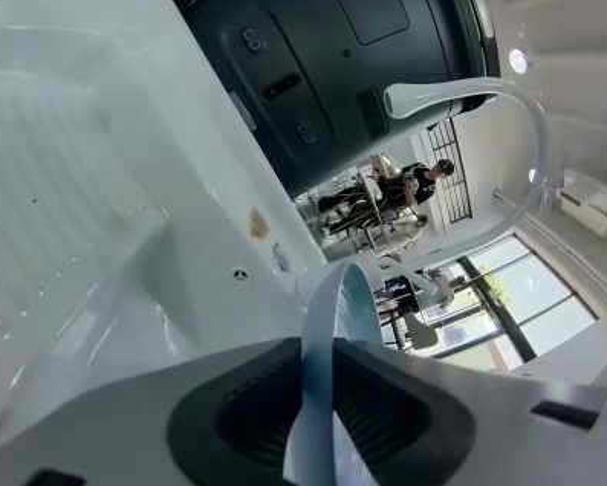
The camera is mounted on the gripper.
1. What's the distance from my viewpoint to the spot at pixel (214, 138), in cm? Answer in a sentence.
Measured from the camera, the spot at pixel (214, 138) is 23.9 cm away.
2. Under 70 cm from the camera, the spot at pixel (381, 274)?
yep
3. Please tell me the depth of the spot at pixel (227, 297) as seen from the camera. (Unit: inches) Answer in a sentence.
From the lens, the spot at pixel (227, 297) is about 11.3 in away.
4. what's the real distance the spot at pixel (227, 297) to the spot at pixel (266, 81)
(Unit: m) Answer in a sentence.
The 3D distance between the spot at pixel (227, 297) and the spot at pixel (266, 81) comes to 0.434 m.
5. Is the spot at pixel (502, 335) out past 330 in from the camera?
nope
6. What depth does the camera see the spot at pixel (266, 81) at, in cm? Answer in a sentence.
The distance from the camera to the spot at pixel (266, 81) is 42.0 cm.
